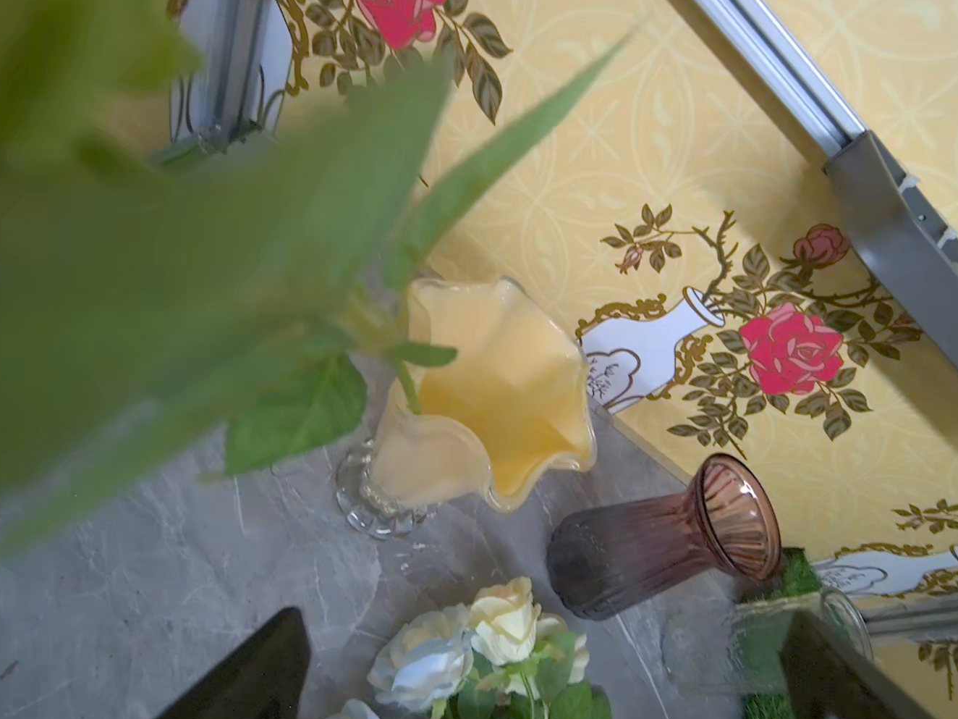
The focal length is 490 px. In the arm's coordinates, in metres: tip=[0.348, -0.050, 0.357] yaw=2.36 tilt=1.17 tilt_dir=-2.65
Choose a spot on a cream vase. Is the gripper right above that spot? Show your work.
Cream vase: pixel (501, 392)
Going straight down, the gripper lands at: (244, 699)
Error right in the image ≈ 0.096 m
Error up in the image ≈ 0.180 m
Image right, in the arm's axes = (cos(yaw), sin(yaw)) = (cos(2.36), sin(2.36)) = (-0.710, 0.704)
Image up, in the arm's axes = (-sin(yaw), cos(yaw)) = (-0.704, -0.710)
Move = error right × image right + error up × image up = 0.096 × (-0.710, 0.704) + 0.180 × (-0.704, -0.710) = (-0.195, -0.060) m
Goal = tip + move = (0.348, -0.050) + (-0.195, -0.060) = (0.153, -0.110) m
Length of the move = √((-0.195)² + (-0.060)²) = 0.204 m
Lined up (within 0.02 m)? 0.204 ≥ 0.02, so no
